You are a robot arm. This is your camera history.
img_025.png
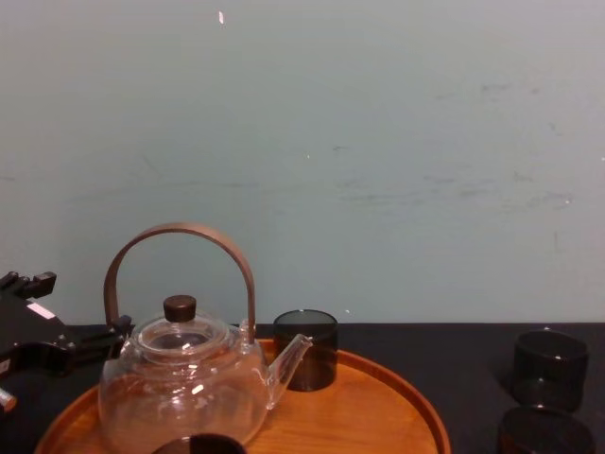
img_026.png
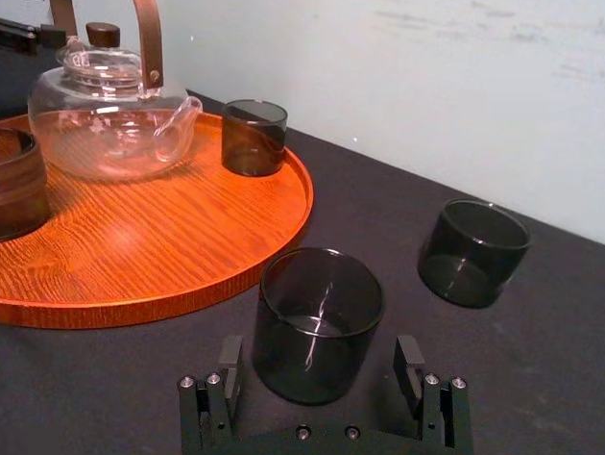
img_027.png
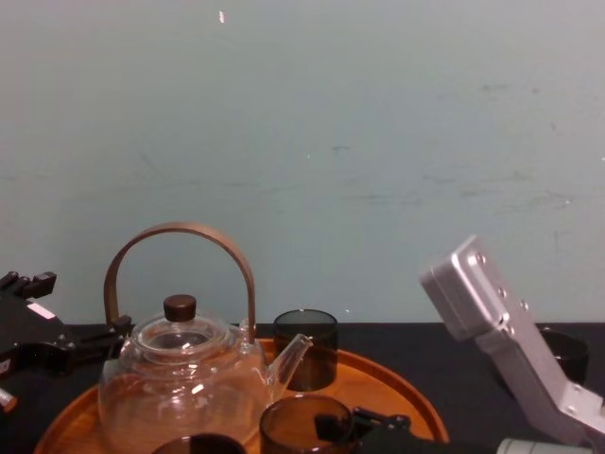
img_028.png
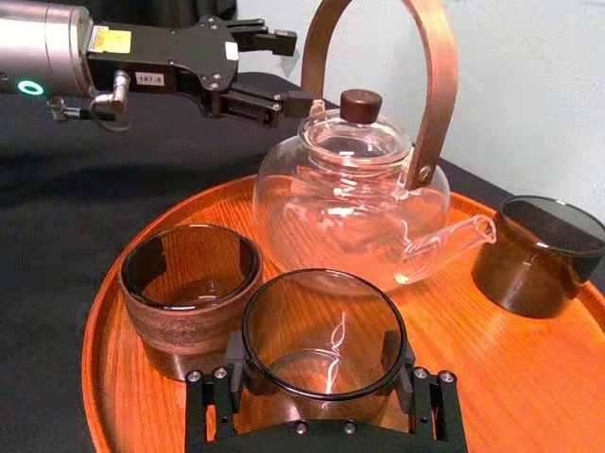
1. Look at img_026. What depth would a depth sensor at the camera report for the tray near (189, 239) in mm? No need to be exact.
298 mm
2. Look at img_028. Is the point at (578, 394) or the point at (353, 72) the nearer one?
the point at (578, 394)
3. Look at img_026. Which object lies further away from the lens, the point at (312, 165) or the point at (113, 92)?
the point at (312, 165)
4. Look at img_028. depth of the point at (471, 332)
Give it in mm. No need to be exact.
238 mm
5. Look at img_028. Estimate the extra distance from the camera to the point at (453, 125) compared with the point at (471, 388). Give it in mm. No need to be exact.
252 mm
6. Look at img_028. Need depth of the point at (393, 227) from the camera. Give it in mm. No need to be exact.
226 mm
